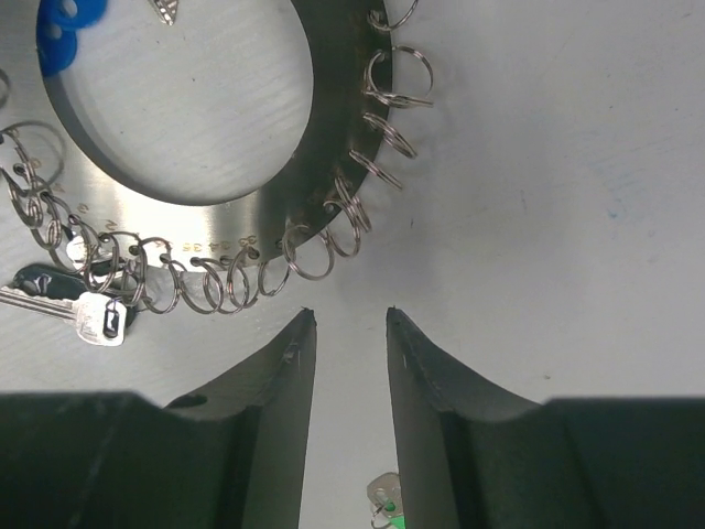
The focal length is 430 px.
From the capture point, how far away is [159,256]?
0.169 meters

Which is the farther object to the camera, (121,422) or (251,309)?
(251,309)

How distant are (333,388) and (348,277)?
0.187 feet

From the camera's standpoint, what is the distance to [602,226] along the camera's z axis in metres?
0.172

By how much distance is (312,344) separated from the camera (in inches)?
5.08

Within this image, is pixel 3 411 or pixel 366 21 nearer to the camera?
pixel 3 411

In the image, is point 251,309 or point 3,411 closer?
point 3,411

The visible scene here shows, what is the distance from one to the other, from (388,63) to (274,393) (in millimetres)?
115

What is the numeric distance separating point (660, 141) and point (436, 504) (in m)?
0.163

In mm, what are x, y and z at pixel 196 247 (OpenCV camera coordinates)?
(-61, -9, 168)

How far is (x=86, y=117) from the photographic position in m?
0.149

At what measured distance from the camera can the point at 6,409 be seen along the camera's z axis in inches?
1.30

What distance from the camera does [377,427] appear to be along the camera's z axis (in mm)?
209

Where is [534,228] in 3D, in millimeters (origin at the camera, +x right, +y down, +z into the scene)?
(72, -17, 171)

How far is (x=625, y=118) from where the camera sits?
0.156 m

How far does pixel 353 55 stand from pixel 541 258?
0.354ft

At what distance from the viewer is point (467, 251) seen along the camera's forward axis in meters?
0.174

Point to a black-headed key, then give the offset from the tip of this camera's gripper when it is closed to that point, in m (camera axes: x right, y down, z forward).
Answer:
(39,281), offset (-0.126, -0.013, 0.023)
